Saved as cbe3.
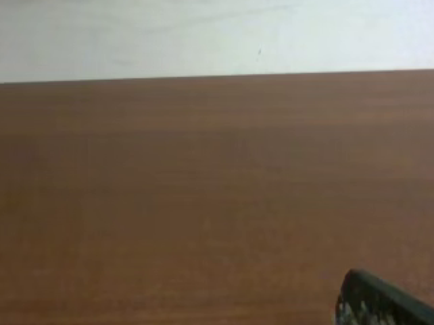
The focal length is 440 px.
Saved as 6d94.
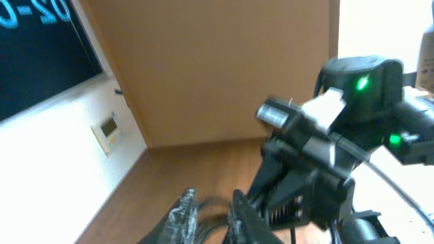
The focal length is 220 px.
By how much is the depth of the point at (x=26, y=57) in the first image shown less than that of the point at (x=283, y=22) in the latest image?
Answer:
143 mm.
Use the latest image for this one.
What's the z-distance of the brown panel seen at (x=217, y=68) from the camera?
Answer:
~832 mm.
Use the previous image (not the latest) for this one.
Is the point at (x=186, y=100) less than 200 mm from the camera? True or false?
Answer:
False.
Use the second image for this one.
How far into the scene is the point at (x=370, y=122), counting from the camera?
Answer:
~245 mm.
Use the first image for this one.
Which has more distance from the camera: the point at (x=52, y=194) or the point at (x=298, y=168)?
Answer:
The point at (x=298, y=168).
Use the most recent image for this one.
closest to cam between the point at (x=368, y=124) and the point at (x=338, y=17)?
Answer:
The point at (x=368, y=124).
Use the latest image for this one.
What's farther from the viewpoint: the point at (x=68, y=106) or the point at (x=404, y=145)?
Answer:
The point at (x=68, y=106).
